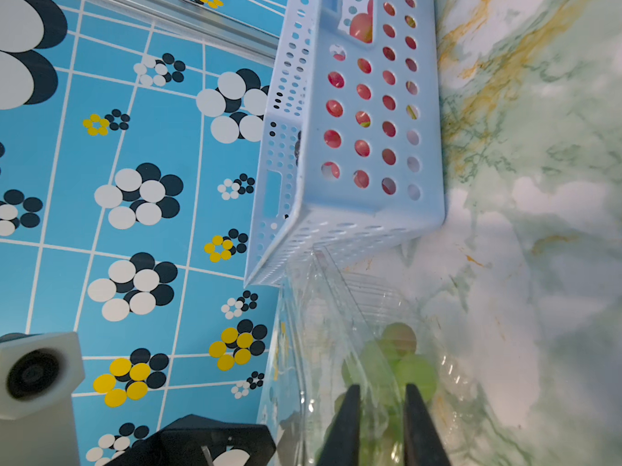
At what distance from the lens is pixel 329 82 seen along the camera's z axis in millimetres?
138

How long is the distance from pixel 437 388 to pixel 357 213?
92 mm

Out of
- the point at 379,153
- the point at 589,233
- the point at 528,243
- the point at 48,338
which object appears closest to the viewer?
the point at 589,233

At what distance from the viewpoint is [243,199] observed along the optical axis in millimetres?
605

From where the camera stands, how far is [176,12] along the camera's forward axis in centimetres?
53.3

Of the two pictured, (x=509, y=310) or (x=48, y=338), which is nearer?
(x=509, y=310)

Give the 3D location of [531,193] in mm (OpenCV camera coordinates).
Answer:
(87, -15, 106)

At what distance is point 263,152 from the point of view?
458 millimetres

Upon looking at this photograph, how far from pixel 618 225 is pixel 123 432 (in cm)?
72.2

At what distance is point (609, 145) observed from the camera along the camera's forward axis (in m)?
0.080

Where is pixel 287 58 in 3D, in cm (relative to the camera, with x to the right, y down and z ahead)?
(-2.4, -19.3, 36.9)

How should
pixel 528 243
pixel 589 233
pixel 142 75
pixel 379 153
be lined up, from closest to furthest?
pixel 589 233, pixel 528 243, pixel 379 153, pixel 142 75

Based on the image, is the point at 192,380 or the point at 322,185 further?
the point at 192,380

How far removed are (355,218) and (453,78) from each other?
10.1 cm

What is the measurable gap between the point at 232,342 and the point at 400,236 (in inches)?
20.40

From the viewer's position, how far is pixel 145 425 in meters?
0.598

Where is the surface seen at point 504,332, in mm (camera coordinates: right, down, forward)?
(79, 38, 111)

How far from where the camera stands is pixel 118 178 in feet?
1.859

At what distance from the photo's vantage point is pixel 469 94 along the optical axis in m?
0.148

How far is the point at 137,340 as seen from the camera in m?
0.590

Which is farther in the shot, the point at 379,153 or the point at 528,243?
the point at 379,153

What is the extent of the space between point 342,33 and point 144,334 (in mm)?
589

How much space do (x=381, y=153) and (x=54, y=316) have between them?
616 millimetres
